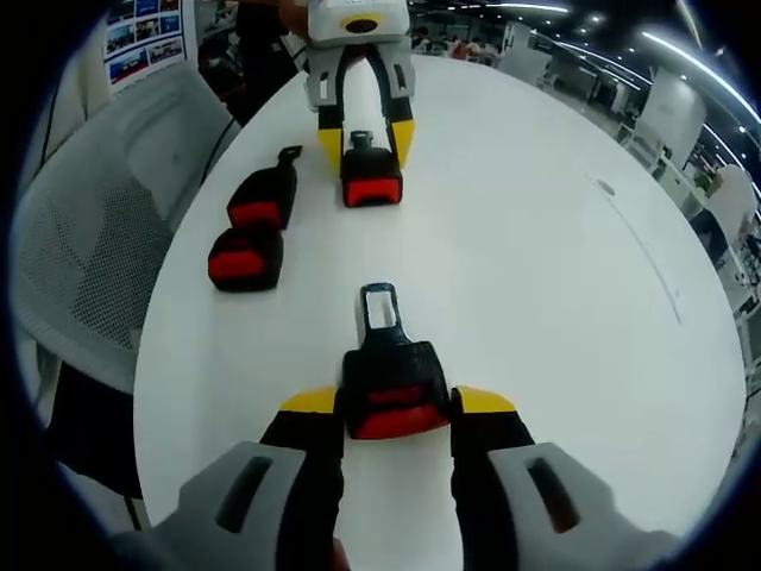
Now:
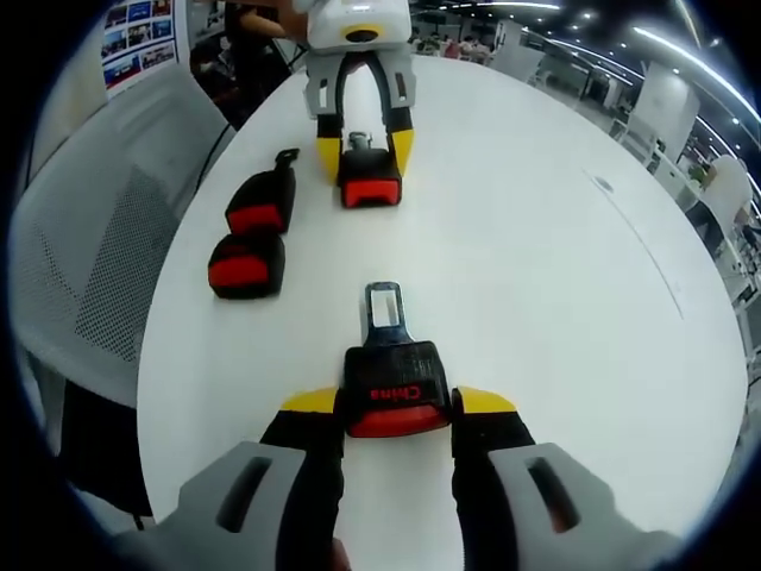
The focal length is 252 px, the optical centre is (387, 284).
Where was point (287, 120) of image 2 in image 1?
[291, 118]
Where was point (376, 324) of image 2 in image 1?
[372, 325]
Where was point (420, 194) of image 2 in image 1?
[421, 194]
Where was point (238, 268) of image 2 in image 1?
[238, 261]
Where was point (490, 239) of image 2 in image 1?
[489, 241]
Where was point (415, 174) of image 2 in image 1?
[416, 174]
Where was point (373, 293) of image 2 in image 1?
[369, 294]
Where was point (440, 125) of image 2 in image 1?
[444, 126]
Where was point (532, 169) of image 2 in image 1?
[534, 172]
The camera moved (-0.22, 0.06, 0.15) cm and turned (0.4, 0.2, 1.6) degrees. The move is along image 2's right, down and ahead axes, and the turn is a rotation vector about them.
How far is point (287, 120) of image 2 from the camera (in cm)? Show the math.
In image 1: (291, 118)
Lens distortion: too large to triangulate
Depth by eye ~ 33.4 cm
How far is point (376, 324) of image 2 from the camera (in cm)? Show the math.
In image 1: (372, 325)
Lens distortion: small
Without the rotation = (372, 325) rotated by (-0.4, -0.2, -1.6) degrees = (372, 327)
Shift in x = 372 - 376 = -4 px, too small to triangulate
Depth by eye ~ 14.2 cm
